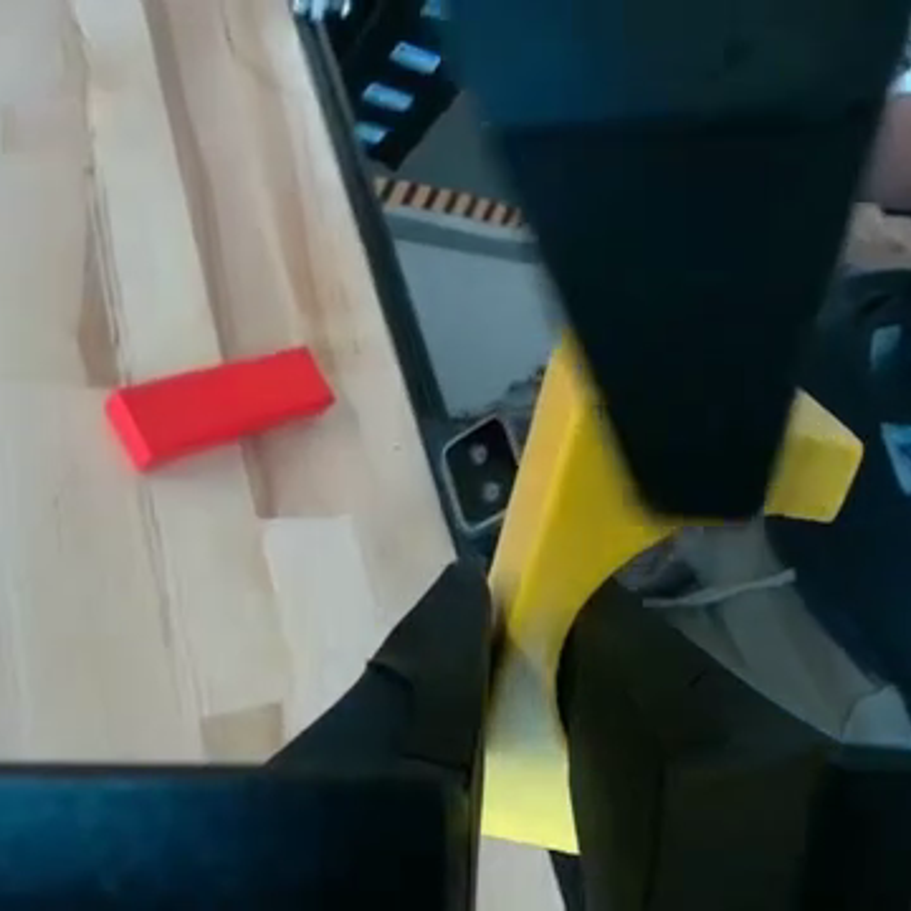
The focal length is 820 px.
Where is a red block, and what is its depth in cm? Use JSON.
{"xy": [218, 403], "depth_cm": 32.2}
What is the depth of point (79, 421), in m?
0.301
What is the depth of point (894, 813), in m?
0.040
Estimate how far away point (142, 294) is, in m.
0.341
